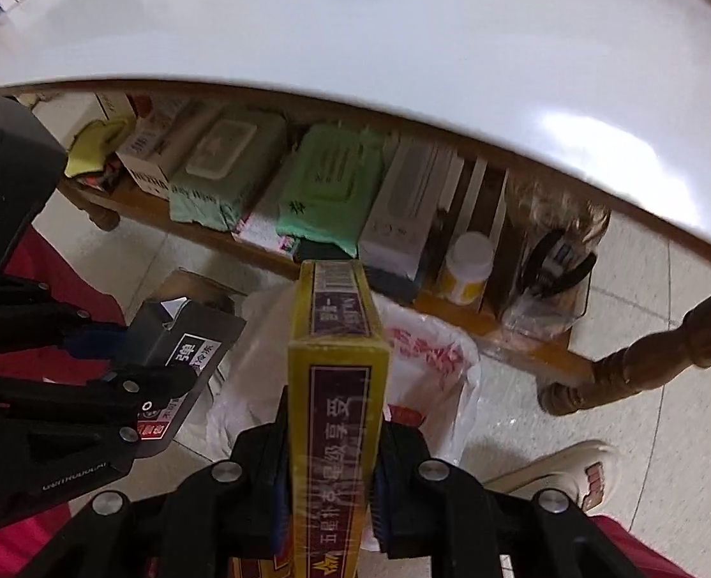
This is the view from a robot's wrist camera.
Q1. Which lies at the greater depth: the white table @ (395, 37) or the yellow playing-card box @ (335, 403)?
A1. the white table

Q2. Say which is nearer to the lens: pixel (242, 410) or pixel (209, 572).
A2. pixel (209, 572)

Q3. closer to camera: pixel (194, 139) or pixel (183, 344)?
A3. pixel (183, 344)

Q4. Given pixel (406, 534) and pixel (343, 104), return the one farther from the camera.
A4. pixel (343, 104)

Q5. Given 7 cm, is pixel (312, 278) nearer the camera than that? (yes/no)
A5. no

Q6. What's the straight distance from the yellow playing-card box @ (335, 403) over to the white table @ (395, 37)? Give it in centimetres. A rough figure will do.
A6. roughly 12 cm

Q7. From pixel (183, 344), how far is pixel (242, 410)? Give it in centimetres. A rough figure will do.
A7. roughly 24 cm

